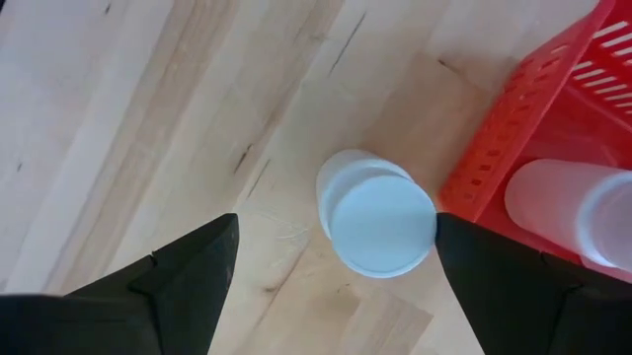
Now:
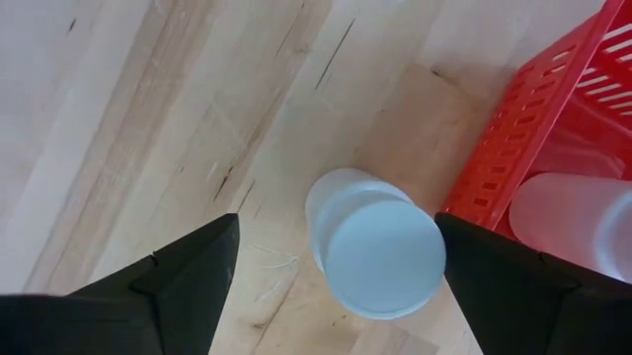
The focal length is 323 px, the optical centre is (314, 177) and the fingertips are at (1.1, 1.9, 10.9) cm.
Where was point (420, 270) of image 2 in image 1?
[411, 237]
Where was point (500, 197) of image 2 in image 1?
[492, 178]
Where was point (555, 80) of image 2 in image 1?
[550, 72]
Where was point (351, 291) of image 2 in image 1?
[356, 252]
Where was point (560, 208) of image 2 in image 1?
[551, 190]
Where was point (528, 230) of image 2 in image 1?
[521, 210]
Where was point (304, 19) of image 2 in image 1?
[321, 8]
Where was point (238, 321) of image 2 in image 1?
[251, 286]
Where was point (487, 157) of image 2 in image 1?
[485, 141]
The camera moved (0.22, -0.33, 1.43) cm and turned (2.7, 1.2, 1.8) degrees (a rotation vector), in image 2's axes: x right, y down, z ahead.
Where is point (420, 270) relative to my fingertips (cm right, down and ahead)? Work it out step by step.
Match in image 1: (411, 237)
Lens distortion: small
Corrected for the turn = (411, 237) rotated by (-2.7, -1.2, -1.8) degrees = (407, 249)
Parallax in y = 249 - 270 = -21 px
Pixels from centre = 249 - 177 = 72 px
Depth = (focal length × move down - pixels from centre × move ahead) / parallax = (323 × (-0.33) - 72 × 1.43) / (-21) = (-106.59 - 102.96) / (-21) = -209.55 / (-21) = 10.0 cm
Right of the camera = (x - centre x) × depth / focal length = (420 - 314) × 10.0 / 323 = 3.3 cm
Down from the camera = (y - centre y) × depth / focal length = (270 - 177) × 10.0 / 323 = 2.9 cm
From the fingertips = (right, down, depth) - fingertips = (3.3, 2.9, 10.0) - (1.1, 1.9, 10.9) = (2.2, 1.0, -0.9) cm
Would closing now pinch that exact spot? maybe
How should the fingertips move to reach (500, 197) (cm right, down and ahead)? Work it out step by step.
Match in image 1: (492, 178)
Lens distortion: small
Corrected for the turn = (492, 178) rotated by (-2.7, -1.2, -1.8) degrees = (484, 188)
Parallax in x = 484 - 500 = -16 px
Pixels from centre = 484 - 314 = 170 px
Depth = (focal length × move right - pixels from centre × move ahead) / parallax = (323 × 0.22 - 170 × 1.43) / (-16) = (71.06 - 243.1) / (-16) = -172.04 / (-16) = 10.8 cm
Right of the camera = (x - centre x) × depth / focal length = (500 - 314) × 10.8 / 323 = 6.2 cm
Down from the camera = (y - centre y) × depth / focal length = (197 - 177) × 10.8 / 323 = 0.7 cm
From the fingertips = (right, down, depth) - fingertips = (6.2, 0.7, 10.8) - (1.1, 1.9, 10.9) = (5.1, -1.2, -0.1) cm
Would closing now pinch that exact spot? no
